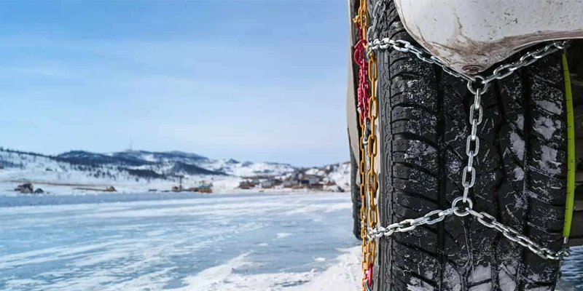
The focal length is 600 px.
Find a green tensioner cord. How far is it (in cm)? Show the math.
Location: (570, 152)
Endpoints: (564, 53), (568, 236)
Size in pixels = sqrt((568 - 564)^2 + (236 - 53)^2) = 183 px
Physical size: about 20.1 cm
Depth = focal length * physical size / size in pixels = 600 * 20.1 / 183 = 65.9 cm
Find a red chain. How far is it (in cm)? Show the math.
Location: (362, 76)
Endpoints: (358, 23), (364, 119)
Size in pixels = sqrt((364 - 358)^2 + (119 - 23)^2) = 96 px
Physical size: about 13.2 cm
Depth = focal length * physical size / size in pixels = 600 * 13.2 / 96 = 82.5 cm
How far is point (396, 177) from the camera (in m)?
0.660
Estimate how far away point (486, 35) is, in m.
0.556
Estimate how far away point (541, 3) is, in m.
0.529
